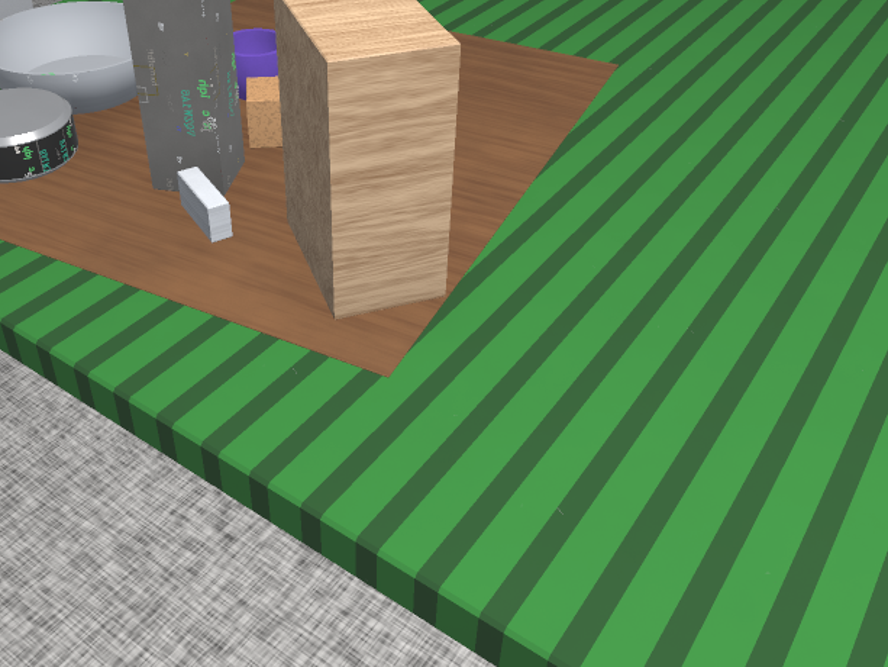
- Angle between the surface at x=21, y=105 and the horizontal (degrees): 0 degrees
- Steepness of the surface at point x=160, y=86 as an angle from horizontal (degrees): 90 degrees
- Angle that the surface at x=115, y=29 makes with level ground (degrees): 64 degrees
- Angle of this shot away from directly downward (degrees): 50 degrees
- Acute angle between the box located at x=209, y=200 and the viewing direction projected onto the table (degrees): 37 degrees
